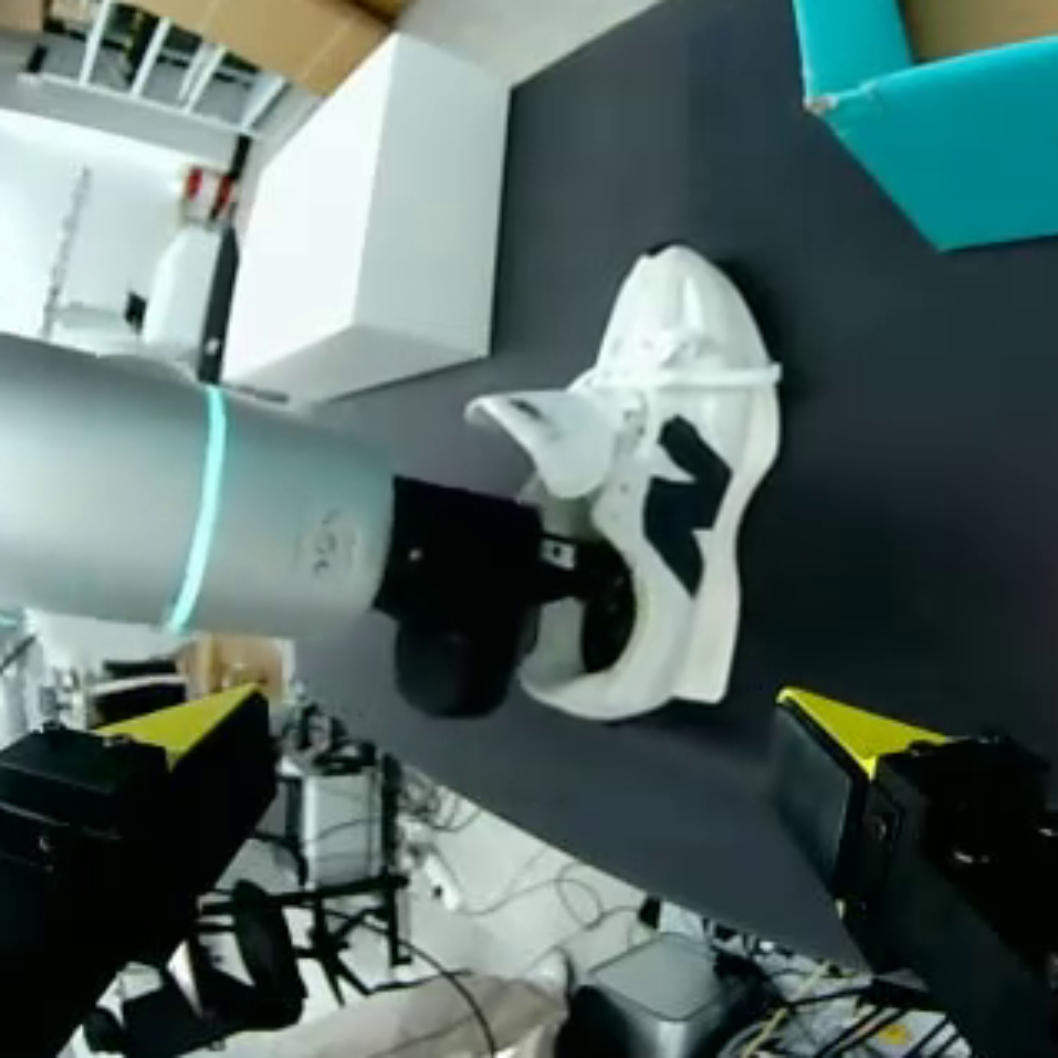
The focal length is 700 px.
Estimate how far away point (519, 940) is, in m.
1.531
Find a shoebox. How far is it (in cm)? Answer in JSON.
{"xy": [1019, 104], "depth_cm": 18.8}
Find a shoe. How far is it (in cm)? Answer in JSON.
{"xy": [658, 449], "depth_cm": 37.9}
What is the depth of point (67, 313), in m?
3.356
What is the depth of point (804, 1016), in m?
0.793
